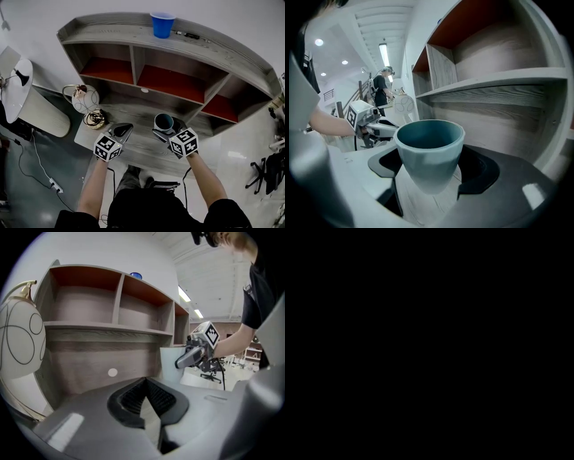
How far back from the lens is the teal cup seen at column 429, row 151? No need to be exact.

58 mm

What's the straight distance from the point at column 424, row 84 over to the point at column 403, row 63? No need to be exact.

1727 mm

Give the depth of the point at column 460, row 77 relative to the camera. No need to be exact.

264 mm

